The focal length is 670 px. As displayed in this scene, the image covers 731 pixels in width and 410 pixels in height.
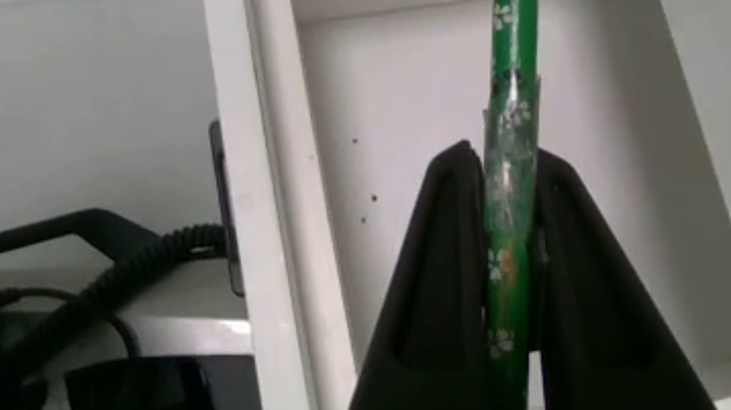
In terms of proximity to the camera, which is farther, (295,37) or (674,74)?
(674,74)

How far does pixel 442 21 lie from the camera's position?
0.47 meters

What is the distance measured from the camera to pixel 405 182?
0.45 m

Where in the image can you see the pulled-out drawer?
(264, 125)

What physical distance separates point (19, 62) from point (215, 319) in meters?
0.52

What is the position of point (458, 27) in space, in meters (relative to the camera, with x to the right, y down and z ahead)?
(0.067, -0.126, 0.464)

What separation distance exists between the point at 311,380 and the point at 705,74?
204 mm

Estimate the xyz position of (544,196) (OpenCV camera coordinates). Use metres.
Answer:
(0.029, -0.001, 0.105)

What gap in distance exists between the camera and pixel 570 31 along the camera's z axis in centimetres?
45.9

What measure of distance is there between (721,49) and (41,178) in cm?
79.9

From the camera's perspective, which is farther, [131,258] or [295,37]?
[131,258]

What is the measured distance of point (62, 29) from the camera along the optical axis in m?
0.89

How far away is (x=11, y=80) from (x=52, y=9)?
4.13 inches

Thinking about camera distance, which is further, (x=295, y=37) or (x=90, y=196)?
(x=90, y=196)

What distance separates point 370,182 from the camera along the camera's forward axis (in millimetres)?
450

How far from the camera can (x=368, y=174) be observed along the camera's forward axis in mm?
451

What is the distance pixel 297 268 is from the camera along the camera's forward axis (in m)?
0.30

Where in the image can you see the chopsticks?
(515,23)

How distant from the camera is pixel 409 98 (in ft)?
1.50
